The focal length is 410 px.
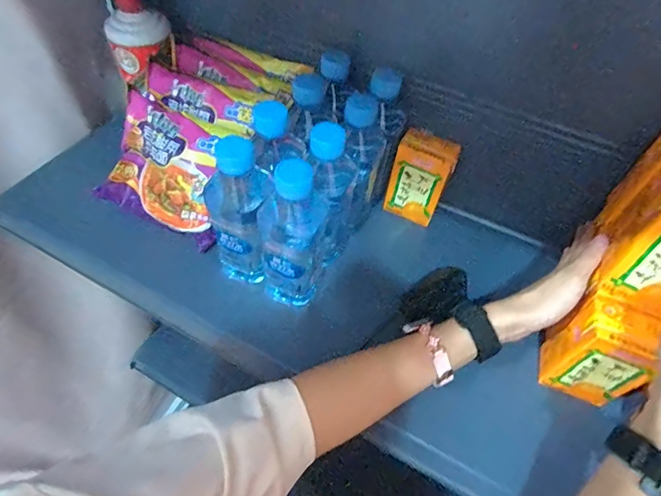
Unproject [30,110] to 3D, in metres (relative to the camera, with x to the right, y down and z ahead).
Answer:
(-0.401, -0.184, 0.549)

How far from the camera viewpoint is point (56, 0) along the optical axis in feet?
1.47

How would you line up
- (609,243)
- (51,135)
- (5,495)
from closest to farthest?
(5,495) → (609,243) → (51,135)

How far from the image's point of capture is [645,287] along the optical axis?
34.1 centimetres

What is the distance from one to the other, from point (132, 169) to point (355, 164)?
0.883 ft

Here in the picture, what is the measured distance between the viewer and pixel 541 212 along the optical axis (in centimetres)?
51.5

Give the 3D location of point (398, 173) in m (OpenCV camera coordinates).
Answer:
(0.084, -0.091, 0.498)

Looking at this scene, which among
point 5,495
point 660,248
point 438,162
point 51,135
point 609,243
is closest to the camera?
point 5,495

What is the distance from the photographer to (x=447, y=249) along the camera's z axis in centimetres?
56.0

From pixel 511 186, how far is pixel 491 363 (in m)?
0.23

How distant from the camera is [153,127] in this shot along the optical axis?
0.47m

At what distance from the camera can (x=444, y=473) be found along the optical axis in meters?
0.38

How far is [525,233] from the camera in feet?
1.73

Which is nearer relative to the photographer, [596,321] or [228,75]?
[596,321]

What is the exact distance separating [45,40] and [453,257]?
0.57 meters

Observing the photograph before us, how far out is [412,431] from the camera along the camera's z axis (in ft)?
1.31

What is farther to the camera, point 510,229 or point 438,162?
point 510,229

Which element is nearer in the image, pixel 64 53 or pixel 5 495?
pixel 5 495

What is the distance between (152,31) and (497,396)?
22.61 inches

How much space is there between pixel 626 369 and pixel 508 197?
24.2cm

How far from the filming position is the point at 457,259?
559 mm

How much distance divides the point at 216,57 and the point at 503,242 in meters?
0.44

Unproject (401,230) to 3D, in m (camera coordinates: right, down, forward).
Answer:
(0.098, -0.025, 0.557)
